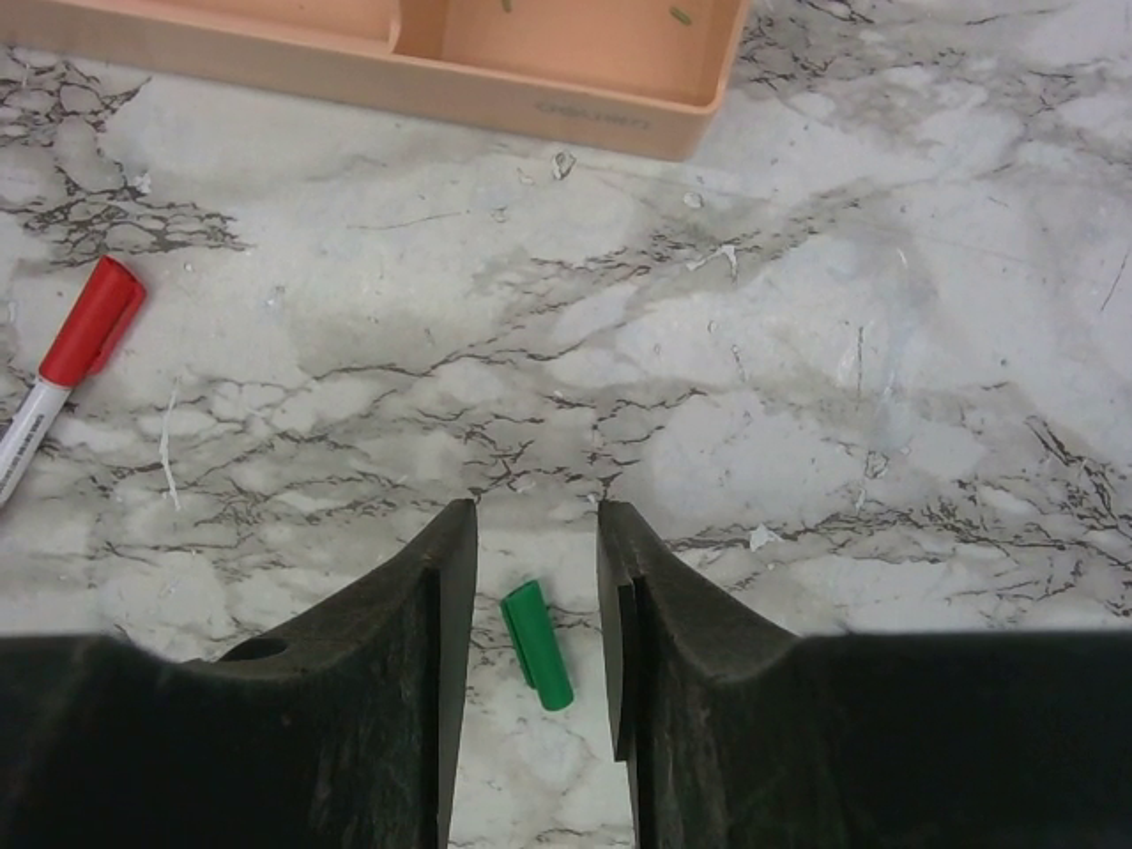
Q1. Down or up in the picture: which way must the green cap seen at (524, 609) go to end up at the red cap seen at (112, 296)?
Options: down | up
A1. up

Q2. Which direction must the red cap seen at (112, 296) be moved, horizontally, to be centred in the photograph?
Options: right | left
A2. right

Q3. Keeping the red cap seen at (112, 296) where it is, which way must the green cap seen at (524, 609) be moved to reach it, right or left?
Options: left | right
A3. left

